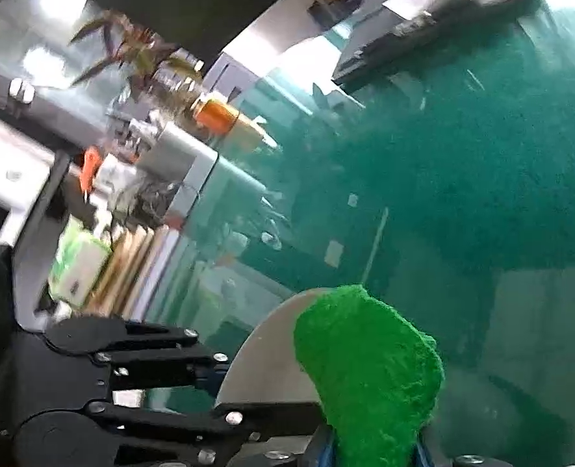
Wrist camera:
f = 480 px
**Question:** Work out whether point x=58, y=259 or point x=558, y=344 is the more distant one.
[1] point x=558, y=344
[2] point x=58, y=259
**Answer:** [2] point x=58, y=259

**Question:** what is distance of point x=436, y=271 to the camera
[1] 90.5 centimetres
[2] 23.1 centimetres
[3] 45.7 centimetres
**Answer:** [2] 23.1 centimetres

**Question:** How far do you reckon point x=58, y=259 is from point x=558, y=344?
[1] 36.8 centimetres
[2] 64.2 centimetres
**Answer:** [2] 64.2 centimetres

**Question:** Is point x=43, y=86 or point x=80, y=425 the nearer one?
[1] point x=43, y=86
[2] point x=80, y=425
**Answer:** [2] point x=80, y=425

